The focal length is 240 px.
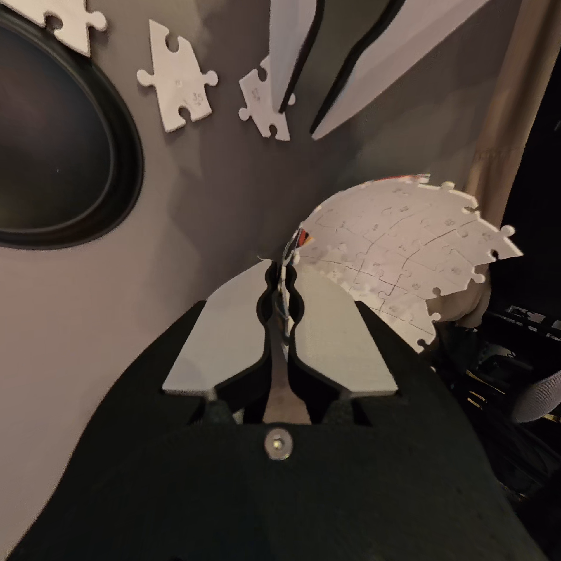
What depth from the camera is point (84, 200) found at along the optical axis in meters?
0.104

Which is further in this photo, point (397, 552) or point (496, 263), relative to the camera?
point (496, 263)

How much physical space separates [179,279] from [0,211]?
7.5 centimetres

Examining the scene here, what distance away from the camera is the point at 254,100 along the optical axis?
0.126 metres

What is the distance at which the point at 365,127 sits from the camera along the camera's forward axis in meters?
0.161

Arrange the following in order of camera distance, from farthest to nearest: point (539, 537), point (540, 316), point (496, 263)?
point (539, 537) > point (540, 316) > point (496, 263)

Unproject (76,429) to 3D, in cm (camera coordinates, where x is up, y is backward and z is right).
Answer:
(-9.2, -14.5, -12.6)

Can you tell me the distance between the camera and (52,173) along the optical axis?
0.097m

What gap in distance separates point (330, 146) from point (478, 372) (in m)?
1.556

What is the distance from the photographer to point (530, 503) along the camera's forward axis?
822mm

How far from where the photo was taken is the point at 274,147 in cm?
14.0

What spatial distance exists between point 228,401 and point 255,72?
0.501ft

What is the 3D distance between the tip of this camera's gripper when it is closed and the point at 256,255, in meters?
0.024

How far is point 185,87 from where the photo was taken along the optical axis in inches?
4.43

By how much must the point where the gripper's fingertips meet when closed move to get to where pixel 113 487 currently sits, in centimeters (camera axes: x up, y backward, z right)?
(-4.8, 10.0, -3.1)

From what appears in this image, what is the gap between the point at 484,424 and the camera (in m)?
1.031

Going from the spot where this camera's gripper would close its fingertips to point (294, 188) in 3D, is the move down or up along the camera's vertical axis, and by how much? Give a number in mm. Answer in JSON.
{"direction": "up", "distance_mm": 50}

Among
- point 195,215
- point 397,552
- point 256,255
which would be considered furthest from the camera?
point 256,255

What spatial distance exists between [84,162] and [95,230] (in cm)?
3.0

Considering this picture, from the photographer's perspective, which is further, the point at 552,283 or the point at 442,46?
the point at 552,283

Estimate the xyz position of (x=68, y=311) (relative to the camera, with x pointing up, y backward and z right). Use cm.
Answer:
(-1.6, -12.4, -11.2)

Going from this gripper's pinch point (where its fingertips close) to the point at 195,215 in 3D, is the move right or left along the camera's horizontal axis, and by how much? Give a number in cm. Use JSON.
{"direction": "left", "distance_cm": 4.9}

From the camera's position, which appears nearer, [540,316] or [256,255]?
[256,255]

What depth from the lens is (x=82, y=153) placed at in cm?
9.9

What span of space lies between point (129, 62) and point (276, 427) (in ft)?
0.501

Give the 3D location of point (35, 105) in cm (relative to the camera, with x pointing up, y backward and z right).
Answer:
(6.6, -8.9, -9.3)

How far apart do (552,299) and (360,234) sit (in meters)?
0.254
